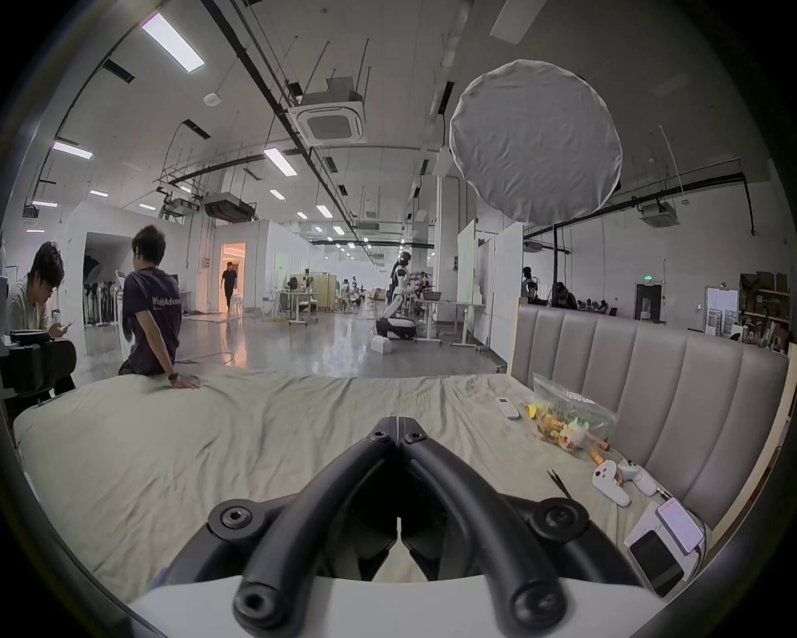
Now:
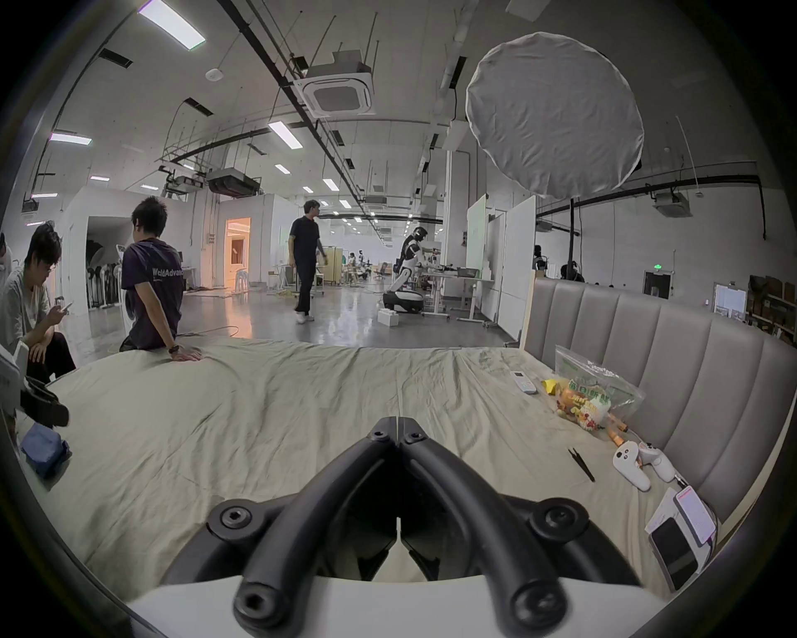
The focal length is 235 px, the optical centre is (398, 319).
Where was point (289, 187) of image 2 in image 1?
[284, 212]
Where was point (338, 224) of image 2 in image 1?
[332, 250]
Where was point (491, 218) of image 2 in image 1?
[480, 243]
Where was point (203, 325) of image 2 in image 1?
[198, 350]
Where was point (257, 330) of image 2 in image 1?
[252, 357]
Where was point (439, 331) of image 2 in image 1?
[432, 356]
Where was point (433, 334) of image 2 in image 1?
[426, 360]
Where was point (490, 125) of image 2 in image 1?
[473, 157]
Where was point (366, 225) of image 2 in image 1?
[360, 251]
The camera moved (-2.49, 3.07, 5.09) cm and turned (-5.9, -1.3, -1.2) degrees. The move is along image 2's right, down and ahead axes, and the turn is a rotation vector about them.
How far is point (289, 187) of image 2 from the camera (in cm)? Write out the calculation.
In image 1: (284, 212)
Lens distortion: too large to triangulate
Depth by eye ≈ 648.7 cm
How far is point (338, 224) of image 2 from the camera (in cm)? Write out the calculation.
In image 1: (332, 250)
Lens distortion: small
Corrected for the turn = (332, 250) rotated by (5.9, 1.3, 1.2) degrees = (337, 222)
Shift in y = 222 − 224 = -2 px, too small to triangulate
Depth by eye ≈ 682.0 cm
